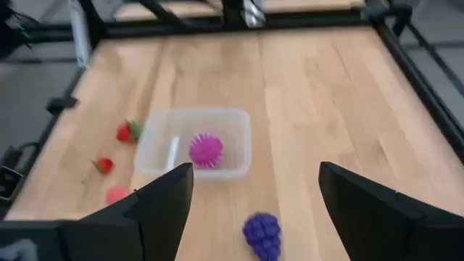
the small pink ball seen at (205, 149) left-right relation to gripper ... Left
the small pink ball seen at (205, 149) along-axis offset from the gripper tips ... 23cm
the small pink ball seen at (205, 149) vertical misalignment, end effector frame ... Down by 10cm
